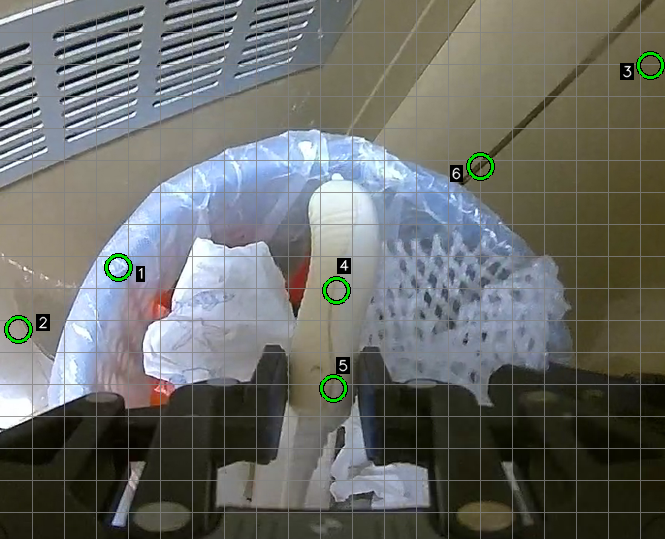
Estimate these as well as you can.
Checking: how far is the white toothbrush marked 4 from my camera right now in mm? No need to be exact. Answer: 160
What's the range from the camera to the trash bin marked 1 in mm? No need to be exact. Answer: 208
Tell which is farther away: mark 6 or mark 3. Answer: mark 6
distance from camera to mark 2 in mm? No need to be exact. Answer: 290
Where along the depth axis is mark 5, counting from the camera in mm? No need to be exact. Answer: 145
